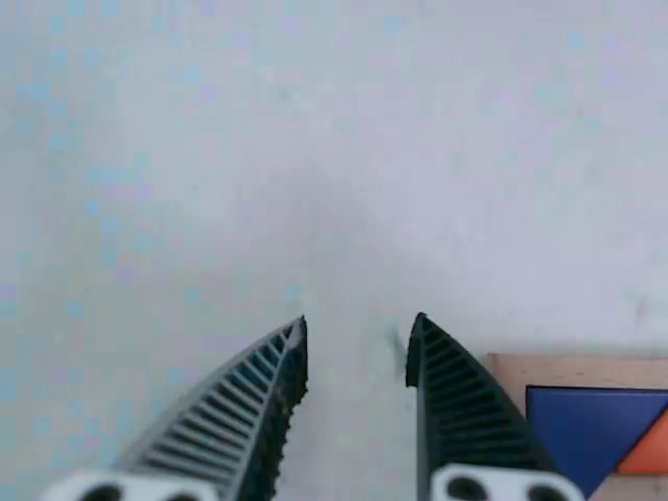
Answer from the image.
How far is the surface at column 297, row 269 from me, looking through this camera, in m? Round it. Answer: roughly 0.17 metres
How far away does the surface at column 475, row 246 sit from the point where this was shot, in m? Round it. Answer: roughly 0.17 metres
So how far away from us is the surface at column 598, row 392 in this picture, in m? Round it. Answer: roughly 0.15 metres
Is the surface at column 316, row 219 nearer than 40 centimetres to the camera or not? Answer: yes
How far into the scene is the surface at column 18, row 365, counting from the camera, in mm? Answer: roughly 166 millimetres
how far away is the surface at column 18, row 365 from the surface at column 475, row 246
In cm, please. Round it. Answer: roughly 17 centimetres
